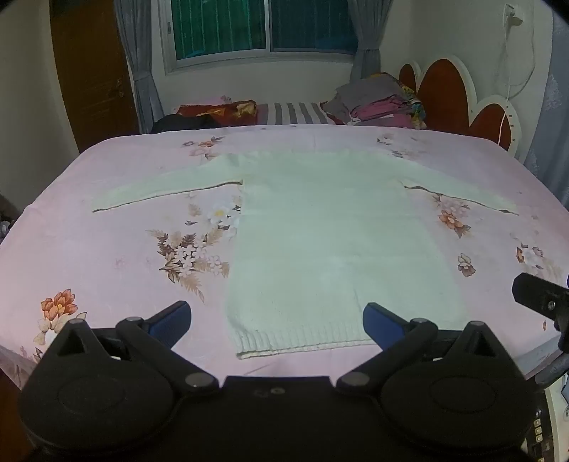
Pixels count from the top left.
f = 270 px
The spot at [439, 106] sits 1.33 meters from the camera.
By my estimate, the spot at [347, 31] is 1.63 meters from the camera.
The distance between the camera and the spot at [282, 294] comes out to 0.36 meters.
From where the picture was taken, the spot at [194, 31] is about 1.57 meters away.
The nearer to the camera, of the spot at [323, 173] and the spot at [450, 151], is the spot at [323, 173].
